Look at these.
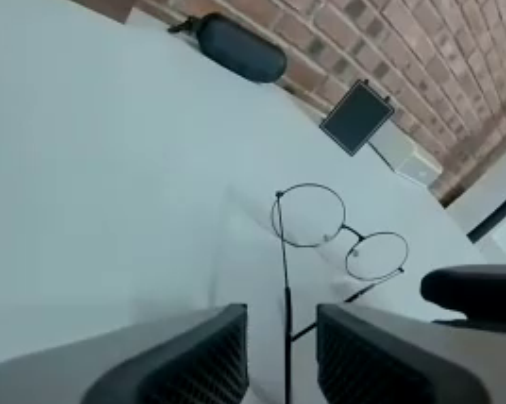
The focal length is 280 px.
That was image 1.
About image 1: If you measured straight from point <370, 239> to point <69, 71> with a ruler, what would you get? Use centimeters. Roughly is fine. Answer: They're about 36cm apart.
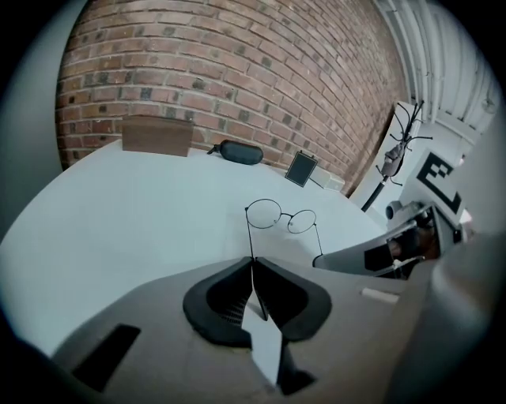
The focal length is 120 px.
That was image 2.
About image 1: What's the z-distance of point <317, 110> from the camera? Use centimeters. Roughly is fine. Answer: I'd estimate 63cm.
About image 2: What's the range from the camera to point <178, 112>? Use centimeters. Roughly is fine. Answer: I'd say 32cm.
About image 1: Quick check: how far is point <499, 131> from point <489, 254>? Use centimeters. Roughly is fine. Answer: 57cm
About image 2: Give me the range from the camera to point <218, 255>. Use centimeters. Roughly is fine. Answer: It's 14cm away.
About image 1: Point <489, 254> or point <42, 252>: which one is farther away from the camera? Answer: The farther one is point <489, 254>.
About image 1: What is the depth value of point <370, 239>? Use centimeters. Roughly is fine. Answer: About 34cm.
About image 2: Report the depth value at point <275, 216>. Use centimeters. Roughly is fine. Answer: It's 25cm away.
